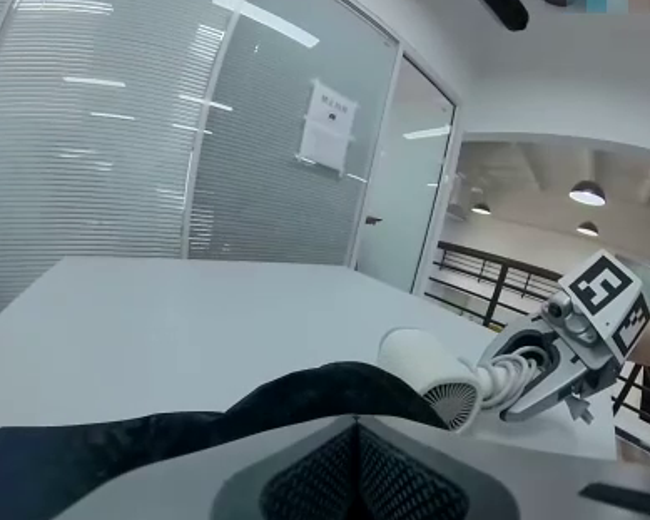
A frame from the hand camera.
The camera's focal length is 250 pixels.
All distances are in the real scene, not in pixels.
The point at column 293, row 306 and the point at column 565, row 258 sit about 5053 mm from each other.
The straight-line distance between the point at column 533, row 129 and the point at column 565, row 283 is 2258 mm.
Seen from the camera, the point at column 565, row 258 lies at a depth of 3286 mm.
From where the picture was taken, the point at column 184, row 238 is about 1113 mm away.
The estimated depth of the point at column 565, row 283 from the camera is 204 mm.
In the depth comparison of the point at column 350, row 142 and the point at column 293, row 306, the closer one is the point at column 293, row 306.
